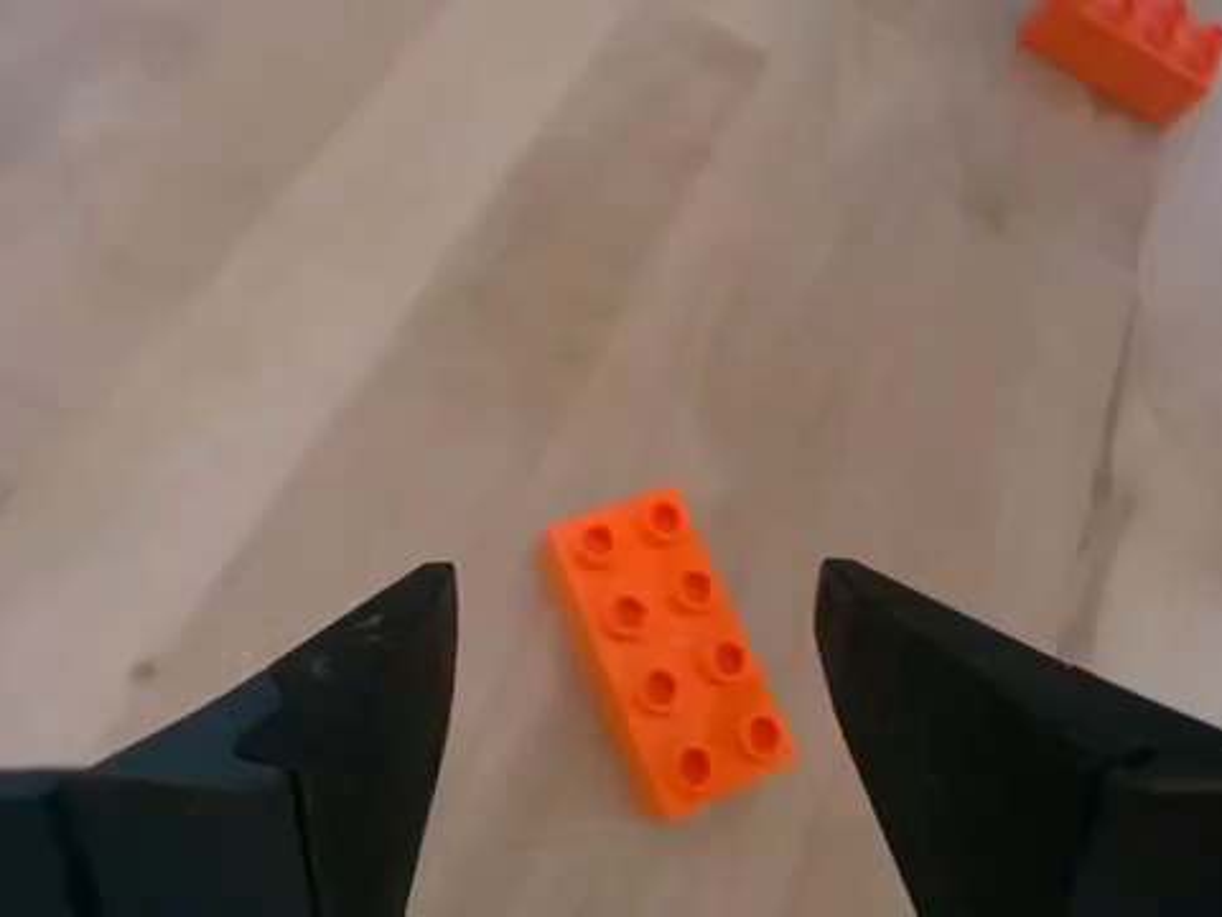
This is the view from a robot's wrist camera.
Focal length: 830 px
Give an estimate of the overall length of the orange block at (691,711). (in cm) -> approx. 6.1 cm
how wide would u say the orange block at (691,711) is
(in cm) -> approx. 3.2 cm
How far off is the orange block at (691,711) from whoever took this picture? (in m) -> approx. 0.163 m
